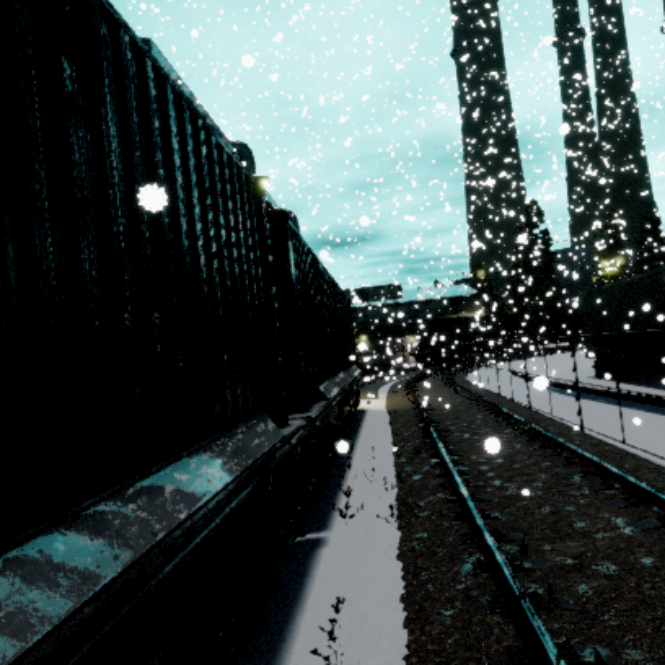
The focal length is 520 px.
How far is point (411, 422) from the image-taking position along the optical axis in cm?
1450

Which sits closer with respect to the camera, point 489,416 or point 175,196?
point 175,196

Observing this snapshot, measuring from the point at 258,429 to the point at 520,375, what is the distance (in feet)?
84.5

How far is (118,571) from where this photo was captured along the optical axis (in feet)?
6.27

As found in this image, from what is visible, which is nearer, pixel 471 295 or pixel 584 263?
pixel 471 295

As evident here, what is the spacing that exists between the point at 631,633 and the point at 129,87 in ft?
15.6

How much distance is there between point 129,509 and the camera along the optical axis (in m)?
2.22

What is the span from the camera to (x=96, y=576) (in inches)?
71.5

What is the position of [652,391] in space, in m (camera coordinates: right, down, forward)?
(9.73, 1.81, 15.21)

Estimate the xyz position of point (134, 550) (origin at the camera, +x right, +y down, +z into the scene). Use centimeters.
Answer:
(-76, 85, 206)

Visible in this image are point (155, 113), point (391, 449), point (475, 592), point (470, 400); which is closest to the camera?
point (155, 113)

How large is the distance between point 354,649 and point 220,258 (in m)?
3.14

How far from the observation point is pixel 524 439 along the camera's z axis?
10407 millimetres

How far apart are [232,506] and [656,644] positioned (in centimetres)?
299

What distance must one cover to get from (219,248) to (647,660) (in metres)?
4.15

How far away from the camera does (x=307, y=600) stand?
15.0ft

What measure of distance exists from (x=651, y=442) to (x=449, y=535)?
7543mm

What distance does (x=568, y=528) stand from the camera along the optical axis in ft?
18.2

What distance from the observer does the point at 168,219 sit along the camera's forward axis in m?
3.30

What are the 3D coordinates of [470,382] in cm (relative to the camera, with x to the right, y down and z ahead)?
(724, 261, 2676)

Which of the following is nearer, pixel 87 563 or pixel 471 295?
pixel 87 563

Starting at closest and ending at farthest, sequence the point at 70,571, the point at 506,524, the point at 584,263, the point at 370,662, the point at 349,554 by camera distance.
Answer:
the point at 70,571 → the point at 370,662 → the point at 349,554 → the point at 506,524 → the point at 584,263

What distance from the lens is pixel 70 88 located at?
7.65ft
